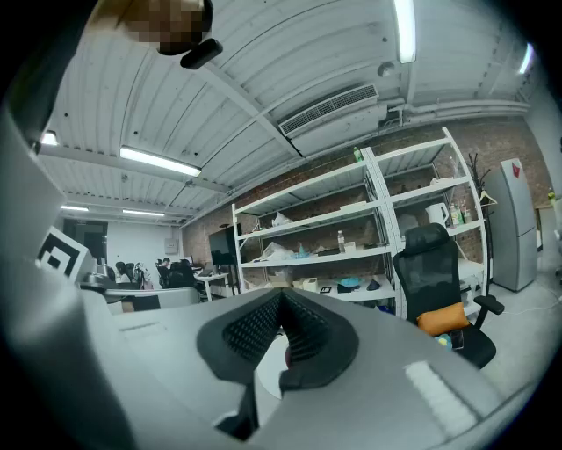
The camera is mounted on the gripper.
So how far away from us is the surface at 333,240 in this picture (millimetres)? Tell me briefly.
The camera is separated from the surface at 333,240 by 1807 millimetres.
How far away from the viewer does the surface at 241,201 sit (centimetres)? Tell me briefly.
The estimated depth of the surface at 241,201 from the camera is 288.7 centimetres.
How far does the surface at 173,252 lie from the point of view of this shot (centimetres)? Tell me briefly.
In this image, the depth of the surface at 173,252 is roughly 458.7 centimetres.
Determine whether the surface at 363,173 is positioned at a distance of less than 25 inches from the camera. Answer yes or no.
no
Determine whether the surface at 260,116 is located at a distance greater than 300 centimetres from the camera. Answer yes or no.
no
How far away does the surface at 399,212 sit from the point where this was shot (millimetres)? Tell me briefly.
The depth of the surface at 399,212 is 1329 millimetres.
